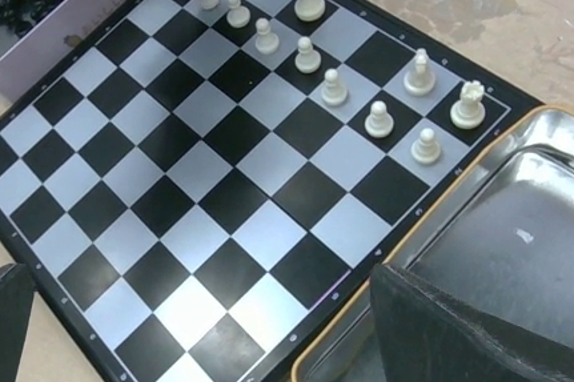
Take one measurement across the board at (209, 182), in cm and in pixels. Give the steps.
True span ≈ 27.9 cm
Opposite edges: (63, 323), (386, 14)
Span in pixels = √((386 - 63)² + (323 - 14)²) = 447 px
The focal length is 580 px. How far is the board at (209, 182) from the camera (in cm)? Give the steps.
Depth = focal length · true span / span in pixels = 580 · 27.9 / 447 = 36.2 cm
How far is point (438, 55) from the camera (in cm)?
34.6
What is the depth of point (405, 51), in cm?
35.3
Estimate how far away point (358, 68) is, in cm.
35.7
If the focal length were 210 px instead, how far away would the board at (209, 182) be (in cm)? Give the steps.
Depth = focal length · true span / span in pixels = 210 · 27.9 / 447 = 13.1 cm
